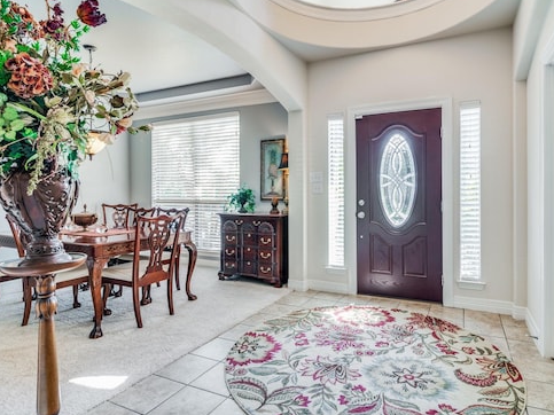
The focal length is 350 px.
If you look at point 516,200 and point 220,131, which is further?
point 220,131

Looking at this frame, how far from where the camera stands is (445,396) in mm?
2045

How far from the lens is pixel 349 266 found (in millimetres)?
4109

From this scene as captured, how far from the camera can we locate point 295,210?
14.2 ft

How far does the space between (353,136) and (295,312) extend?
208 cm

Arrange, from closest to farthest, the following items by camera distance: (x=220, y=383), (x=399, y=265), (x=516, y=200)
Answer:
1. (x=220, y=383)
2. (x=516, y=200)
3. (x=399, y=265)

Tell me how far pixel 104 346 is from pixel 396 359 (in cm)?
226

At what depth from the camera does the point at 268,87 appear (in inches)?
155

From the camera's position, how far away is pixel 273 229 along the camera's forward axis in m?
4.54

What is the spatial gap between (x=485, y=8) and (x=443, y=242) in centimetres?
224

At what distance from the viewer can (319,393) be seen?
2129 millimetres

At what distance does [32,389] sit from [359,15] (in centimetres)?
420

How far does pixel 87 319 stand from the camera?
355cm

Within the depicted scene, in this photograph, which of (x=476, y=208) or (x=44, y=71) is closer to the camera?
(x=44, y=71)

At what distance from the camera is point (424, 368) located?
2.36 metres

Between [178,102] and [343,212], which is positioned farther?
[178,102]

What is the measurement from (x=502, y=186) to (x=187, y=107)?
4862 millimetres

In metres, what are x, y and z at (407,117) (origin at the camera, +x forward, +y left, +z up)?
(3.68, -1.45, 0.99)

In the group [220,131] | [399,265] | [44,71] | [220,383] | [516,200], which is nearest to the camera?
[44,71]

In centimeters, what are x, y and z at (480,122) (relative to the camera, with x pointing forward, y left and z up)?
(333, -207, 87)

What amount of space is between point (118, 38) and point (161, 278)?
265cm

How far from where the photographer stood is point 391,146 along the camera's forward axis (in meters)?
3.81

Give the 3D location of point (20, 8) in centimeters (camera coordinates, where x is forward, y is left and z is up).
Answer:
(106, 74, 58)
